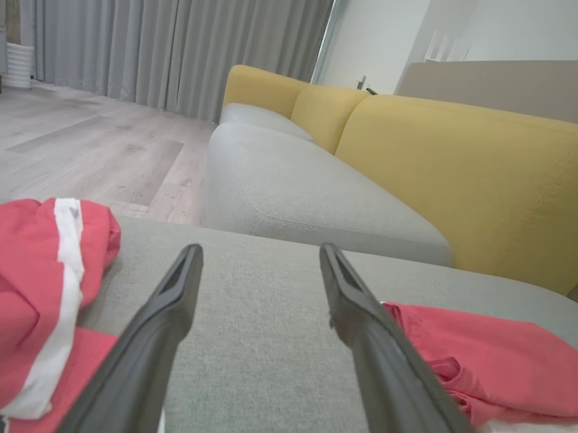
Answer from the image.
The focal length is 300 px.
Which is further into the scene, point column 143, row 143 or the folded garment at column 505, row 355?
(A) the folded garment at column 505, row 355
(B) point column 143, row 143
(B)
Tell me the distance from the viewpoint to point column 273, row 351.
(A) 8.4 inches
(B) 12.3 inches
(A)
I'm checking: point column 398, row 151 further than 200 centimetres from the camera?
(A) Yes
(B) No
(B)
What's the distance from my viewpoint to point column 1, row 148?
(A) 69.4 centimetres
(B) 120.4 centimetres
(B)
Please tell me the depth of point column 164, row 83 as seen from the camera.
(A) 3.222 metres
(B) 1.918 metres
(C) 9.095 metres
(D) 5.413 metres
(A)
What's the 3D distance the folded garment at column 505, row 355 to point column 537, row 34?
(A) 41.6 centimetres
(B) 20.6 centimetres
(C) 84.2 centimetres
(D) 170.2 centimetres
(D)
